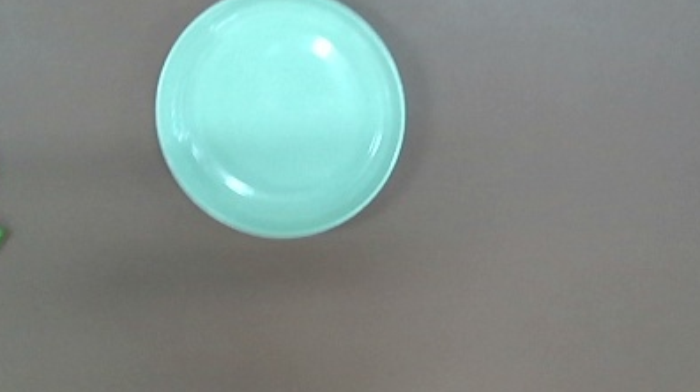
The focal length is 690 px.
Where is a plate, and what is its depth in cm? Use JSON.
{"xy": [280, 96], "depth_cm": 56.3}
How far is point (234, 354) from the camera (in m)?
0.609
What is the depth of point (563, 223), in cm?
58.4
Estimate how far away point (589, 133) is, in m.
0.569
